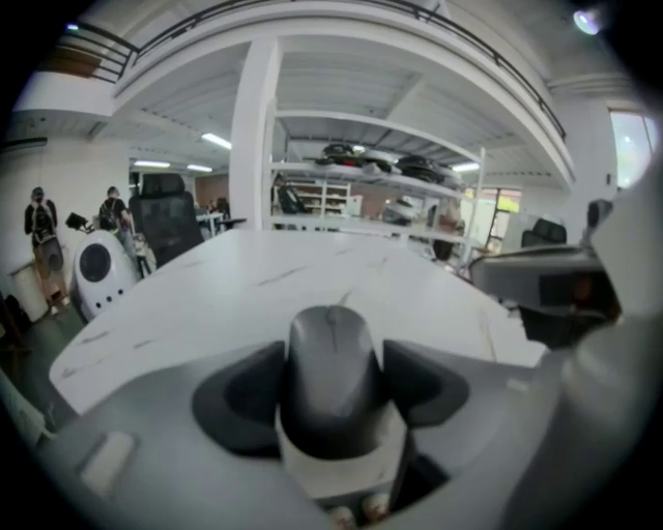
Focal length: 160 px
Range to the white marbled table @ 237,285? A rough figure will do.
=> about 22 cm
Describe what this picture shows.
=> A fisheye view shows a gripper holding a dark grey rounded object over a white marbled table, in a large room with shelves, office chairs and people in the background.
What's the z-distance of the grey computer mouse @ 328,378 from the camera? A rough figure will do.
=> about 7 cm
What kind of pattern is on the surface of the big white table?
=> Grey marble-like veins
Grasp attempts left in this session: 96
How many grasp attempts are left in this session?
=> There are 96 grasp attempts left.
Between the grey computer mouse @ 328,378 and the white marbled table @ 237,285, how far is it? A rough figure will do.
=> about 22 cm
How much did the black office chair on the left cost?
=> Can't tell from the photo
